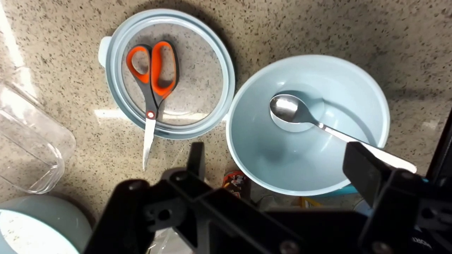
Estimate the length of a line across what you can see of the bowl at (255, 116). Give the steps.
Real span: about 18.2 cm
Edges: (252, 180), (359, 67)
Apparent span = sqrt((359 - 252)^2 + (180 - 67)^2) = 156 px
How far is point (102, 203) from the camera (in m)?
0.514
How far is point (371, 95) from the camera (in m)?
0.281
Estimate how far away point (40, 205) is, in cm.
44.3
